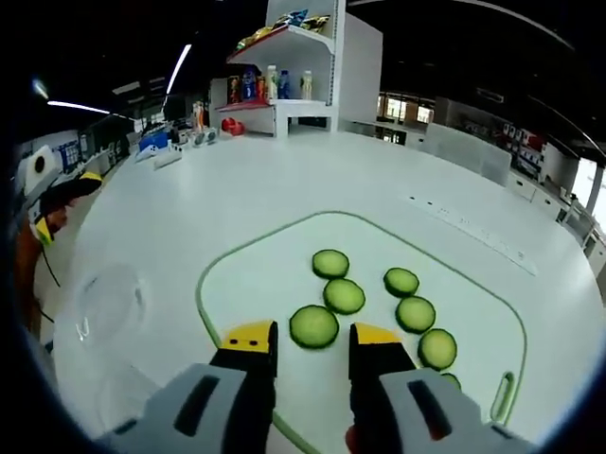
Estimate the distance between the camera and the cutting board at (246, 274). Answer in a sentence. The cutting board at (246, 274) sits about 16.2 centimetres away.
Which of the spot at pixel (225, 387) or the spot at pixel (241, 136) is the shorter distance from the camera? Answer in a sentence. The closer one is the spot at pixel (225, 387).
Check the photo: how much farther is the spot at pixel (374, 166) than the spot at pixel (185, 333)? Tell me briefly. Approximately 34.5 centimetres.
Depth-wise, the spot at pixel (294, 83) or the spot at pixel (217, 170): which comes first? Answer in a sentence. That would be the spot at pixel (217, 170).
